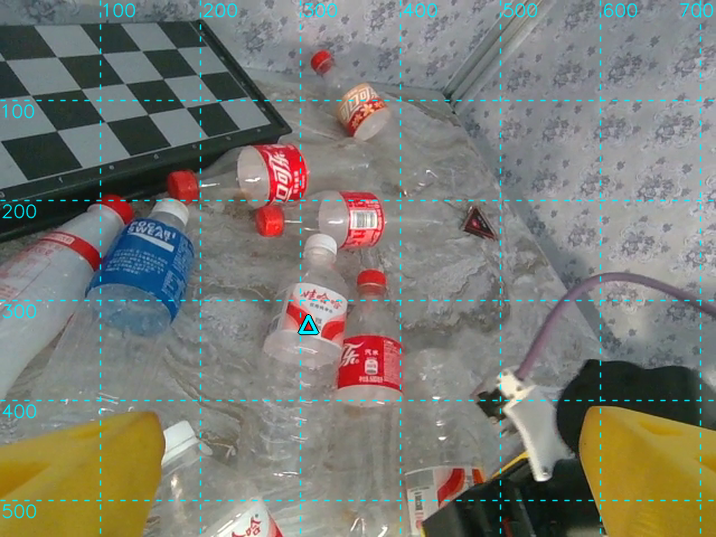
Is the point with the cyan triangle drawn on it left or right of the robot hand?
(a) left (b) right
a
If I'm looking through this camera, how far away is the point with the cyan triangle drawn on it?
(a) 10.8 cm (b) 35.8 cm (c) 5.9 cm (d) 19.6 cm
b
